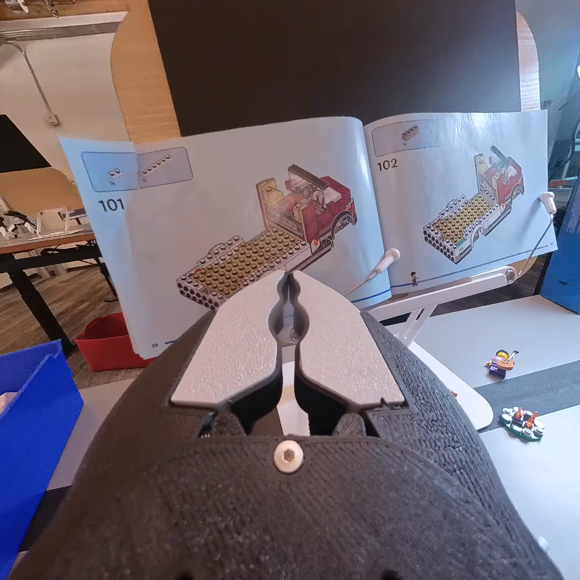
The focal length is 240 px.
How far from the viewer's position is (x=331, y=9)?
0.166m

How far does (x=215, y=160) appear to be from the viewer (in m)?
0.146

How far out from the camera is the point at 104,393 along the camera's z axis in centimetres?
36.5

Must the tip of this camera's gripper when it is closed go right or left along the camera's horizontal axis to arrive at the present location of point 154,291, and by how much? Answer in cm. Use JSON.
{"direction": "left", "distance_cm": 8.4}

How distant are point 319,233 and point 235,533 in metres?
0.147

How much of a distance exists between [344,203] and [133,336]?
0.163m

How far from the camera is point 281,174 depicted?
0.504 ft

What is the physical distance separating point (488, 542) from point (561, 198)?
5.147 feet

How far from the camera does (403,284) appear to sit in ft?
0.614

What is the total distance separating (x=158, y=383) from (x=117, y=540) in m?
0.033

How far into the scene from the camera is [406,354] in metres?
0.078

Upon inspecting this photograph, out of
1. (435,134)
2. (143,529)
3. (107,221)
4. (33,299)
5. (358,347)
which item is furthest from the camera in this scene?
(33,299)

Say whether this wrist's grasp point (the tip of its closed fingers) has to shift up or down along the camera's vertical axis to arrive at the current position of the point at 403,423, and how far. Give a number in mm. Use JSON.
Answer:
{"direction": "down", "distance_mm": 42}

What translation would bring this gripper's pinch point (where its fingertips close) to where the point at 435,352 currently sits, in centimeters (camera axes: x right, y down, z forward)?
(21.4, 10.0, 21.2)

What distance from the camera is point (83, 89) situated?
321.9 cm

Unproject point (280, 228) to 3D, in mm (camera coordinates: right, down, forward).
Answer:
(-6, -40, 157)

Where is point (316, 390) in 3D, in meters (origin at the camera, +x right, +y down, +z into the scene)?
(0.007, 0.028, 0.068)

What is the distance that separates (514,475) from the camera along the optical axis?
0.694 ft

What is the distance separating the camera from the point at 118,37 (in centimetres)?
14.4

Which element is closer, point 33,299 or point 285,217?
point 285,217

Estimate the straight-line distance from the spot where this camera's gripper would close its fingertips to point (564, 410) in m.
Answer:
0.338

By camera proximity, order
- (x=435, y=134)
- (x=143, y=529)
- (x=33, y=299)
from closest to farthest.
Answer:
(x=143, y=529), (x=435, y=134), (x=33, y=299)

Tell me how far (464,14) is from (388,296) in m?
0.229

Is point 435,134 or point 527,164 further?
point 527,164

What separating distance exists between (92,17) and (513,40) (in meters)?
4.730

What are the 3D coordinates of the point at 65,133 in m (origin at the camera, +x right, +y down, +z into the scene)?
(-3.114, -2.163, 3.374)

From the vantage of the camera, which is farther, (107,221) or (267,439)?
(107,221)
